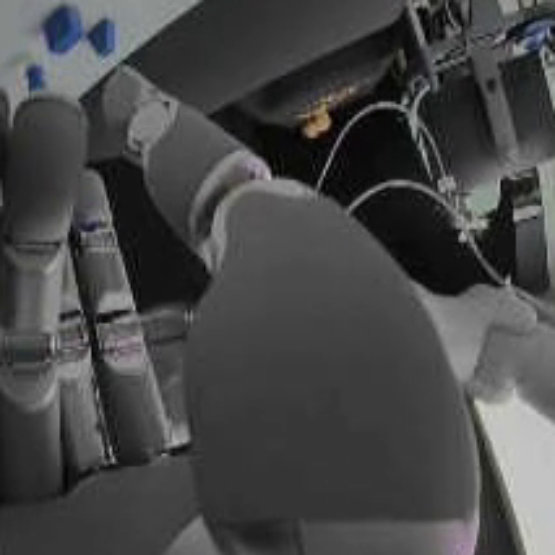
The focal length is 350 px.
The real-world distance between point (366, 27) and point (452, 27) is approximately 1.41 meters.
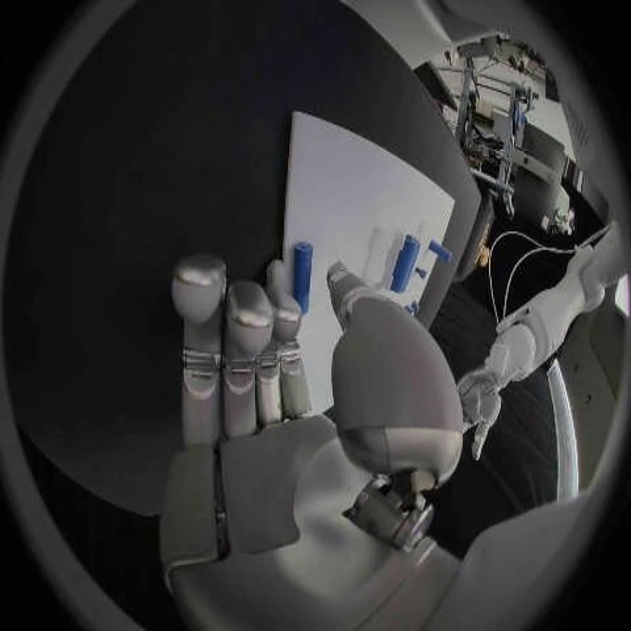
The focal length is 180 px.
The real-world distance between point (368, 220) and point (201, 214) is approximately 0.15 meters.
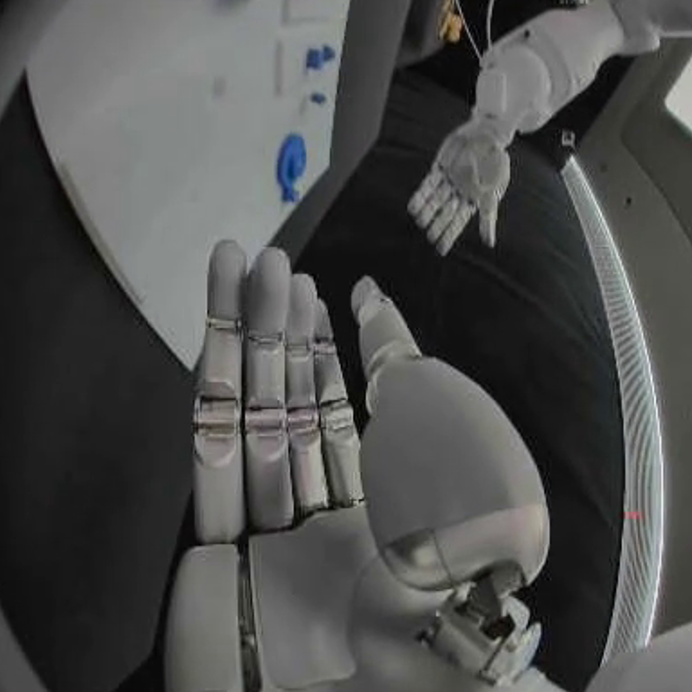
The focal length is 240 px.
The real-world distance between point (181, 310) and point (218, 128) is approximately 0.15 meters.
